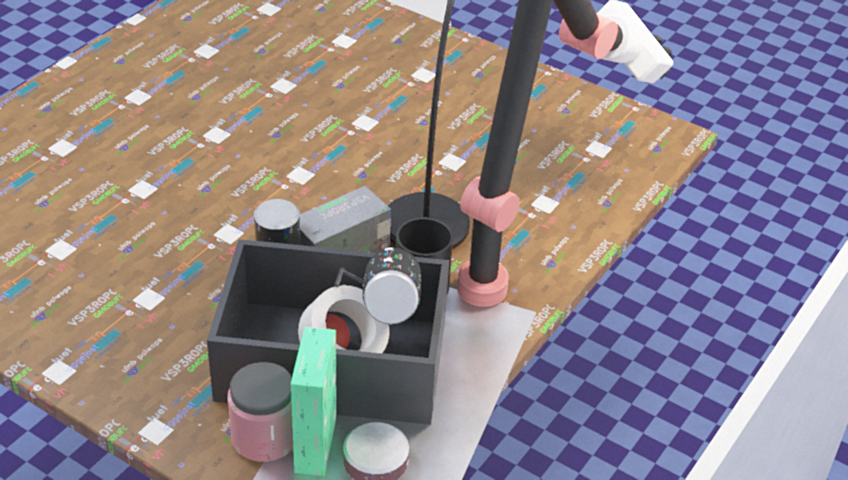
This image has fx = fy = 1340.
Distance of the jar @ column 261, row 412 from the lens? Answer in a sentence.
It's roughly 1.69 metres from the lens.
Point column 408, row 21: less than 4 metres from camera? (Y/N)
Y.
Using depth, how far is the can @ column 375, row 452 from the box @ column 314, row 401? Answer in a sentence.
It's about 0.13 metres.
What's the z-distance of the can @ column 375, row 452 from the camera? Tell me briefly.
About 1.73 metres from the camera.
Depth reading at the box @ column 314, row 401? Answer in a sentence.
I'd say 1.64 metres.
How long would a straight line from point column 474, row 59 to the jar @ column 261, row 412 be? Tell me briefly.
Around 1.00 metres, point to point.
In terms of distance from the camera, does point column 535, row 118 exceed point column 795, row 294? (Y/N)
N.
Please report the distance between the lens and point column 712, row 371. Answer in a sentence.
It's 3.00 metres away.
